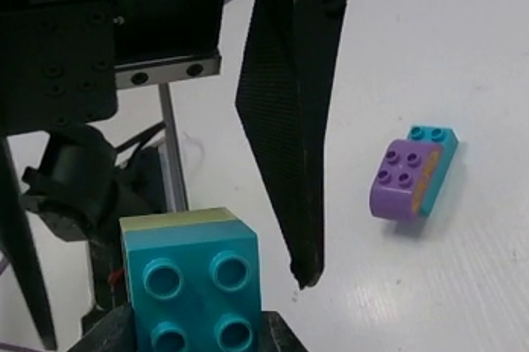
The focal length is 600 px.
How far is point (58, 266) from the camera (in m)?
0.677
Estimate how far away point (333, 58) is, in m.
0.160
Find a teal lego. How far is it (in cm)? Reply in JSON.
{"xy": [192, 261], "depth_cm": 14.4}
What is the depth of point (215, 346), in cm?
14.7
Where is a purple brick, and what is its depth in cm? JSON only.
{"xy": [400, 182], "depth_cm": 40.8}
